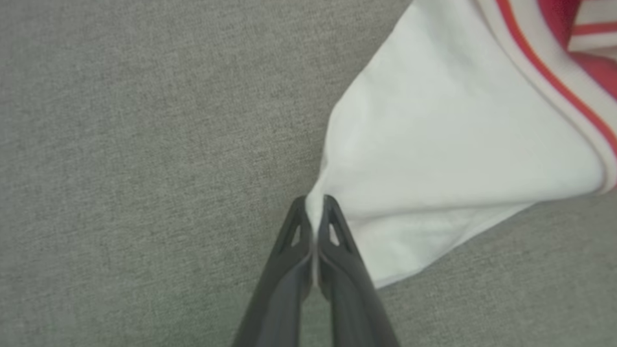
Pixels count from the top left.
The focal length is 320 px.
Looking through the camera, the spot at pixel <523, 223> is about 0.13 m away.
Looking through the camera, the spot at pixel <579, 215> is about 0.13 m away.
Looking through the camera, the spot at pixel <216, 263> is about 0.12 m away.
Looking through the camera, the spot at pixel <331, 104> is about 0.14 m away.
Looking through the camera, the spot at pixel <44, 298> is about 0.12 m away.
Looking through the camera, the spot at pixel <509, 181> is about 0.12 m away.
